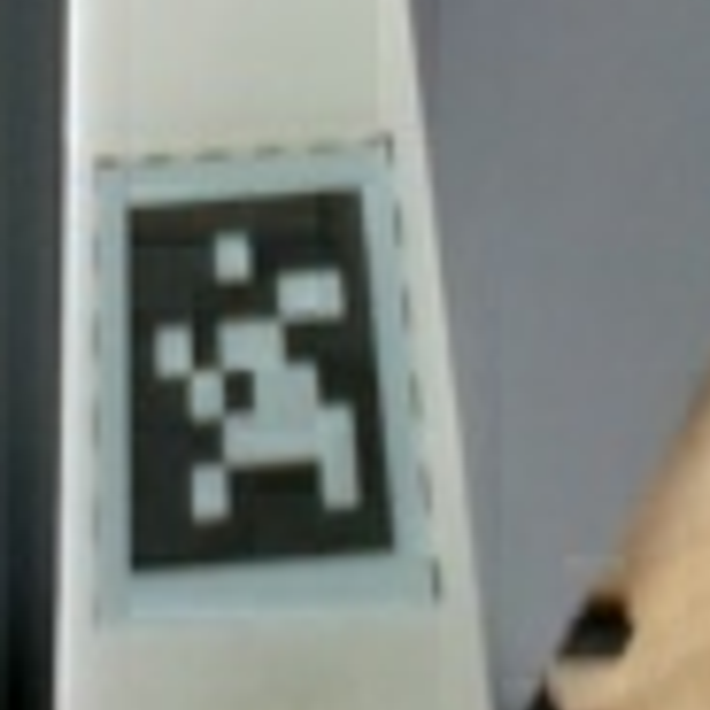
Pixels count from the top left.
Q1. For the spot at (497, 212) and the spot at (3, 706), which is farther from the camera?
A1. the spot at (3, 706)

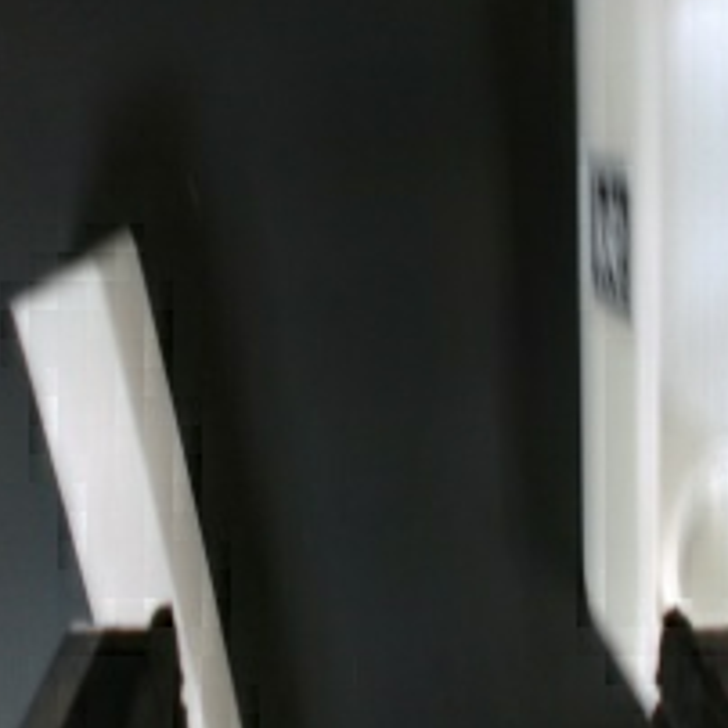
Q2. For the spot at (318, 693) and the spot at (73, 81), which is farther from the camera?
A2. the spot at (318, 693)

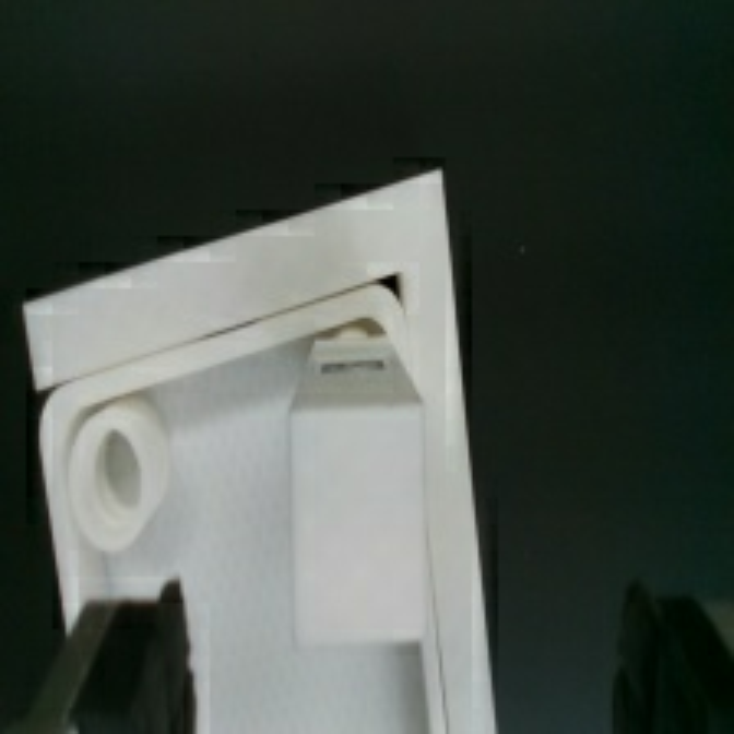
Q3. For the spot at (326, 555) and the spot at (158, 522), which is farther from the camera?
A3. the spot at (158, 522)

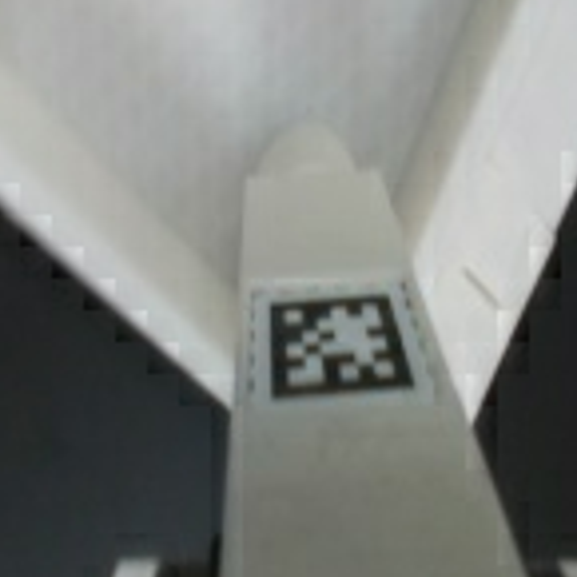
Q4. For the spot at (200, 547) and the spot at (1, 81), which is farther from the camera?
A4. the spot at (200, 547)

